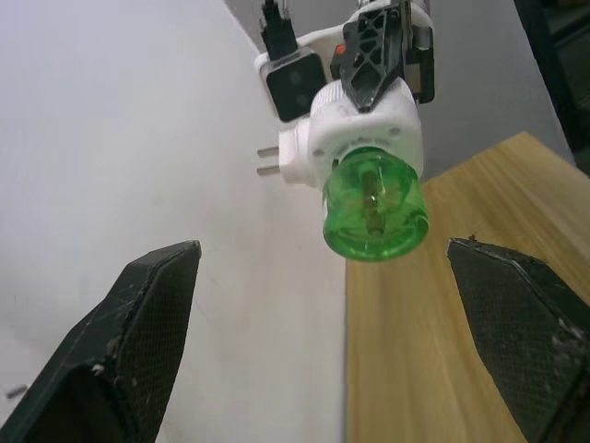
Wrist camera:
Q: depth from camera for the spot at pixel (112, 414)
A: 6.1 centimetres
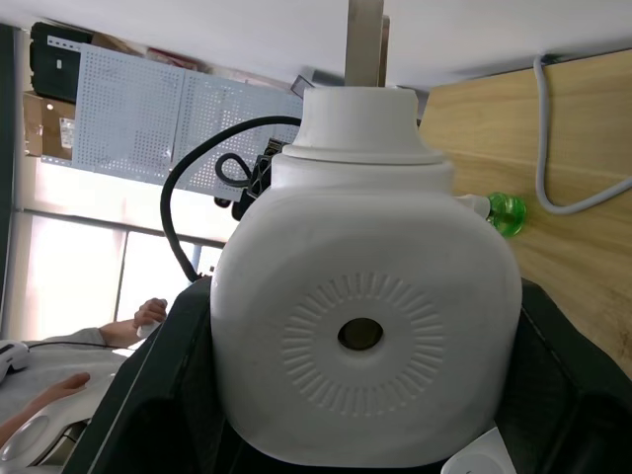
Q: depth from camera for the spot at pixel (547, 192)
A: 36.8 centimetres
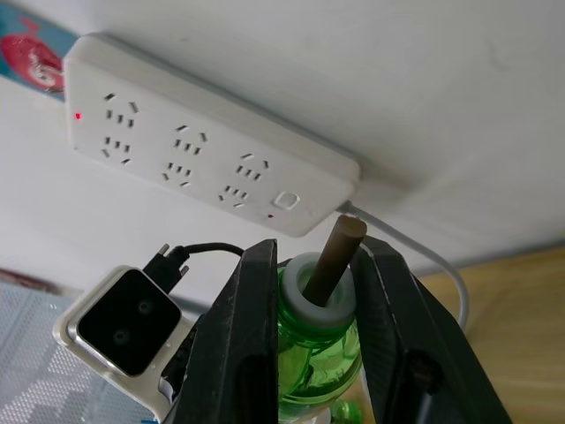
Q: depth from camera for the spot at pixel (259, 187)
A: 24.5 centimetres
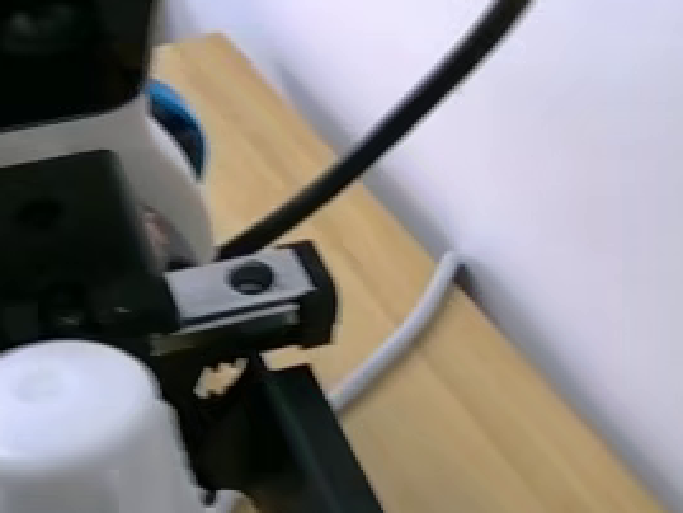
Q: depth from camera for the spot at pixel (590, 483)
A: 36.7 centimetres
